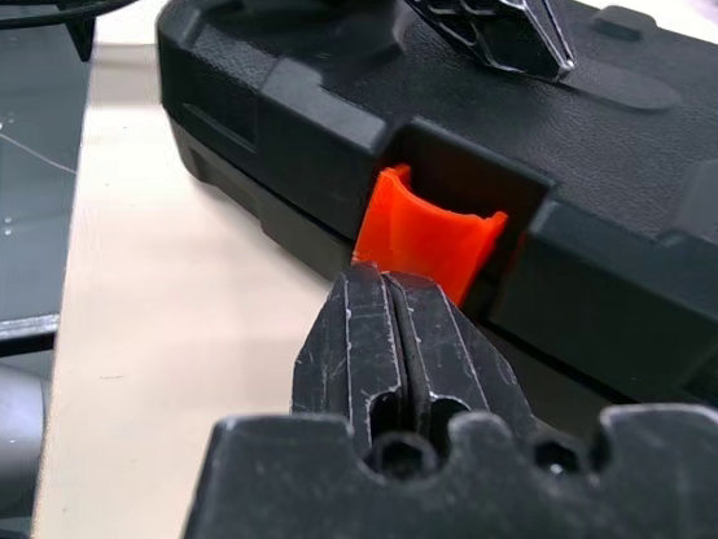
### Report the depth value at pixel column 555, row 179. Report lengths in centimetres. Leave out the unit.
10.1

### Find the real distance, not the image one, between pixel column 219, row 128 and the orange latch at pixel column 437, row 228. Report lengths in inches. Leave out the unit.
3.2

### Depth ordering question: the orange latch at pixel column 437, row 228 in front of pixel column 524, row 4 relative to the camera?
yep

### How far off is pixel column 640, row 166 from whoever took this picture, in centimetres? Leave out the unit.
10.6

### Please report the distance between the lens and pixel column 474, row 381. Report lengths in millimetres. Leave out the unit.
64

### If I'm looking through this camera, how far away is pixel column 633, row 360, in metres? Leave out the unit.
0.097

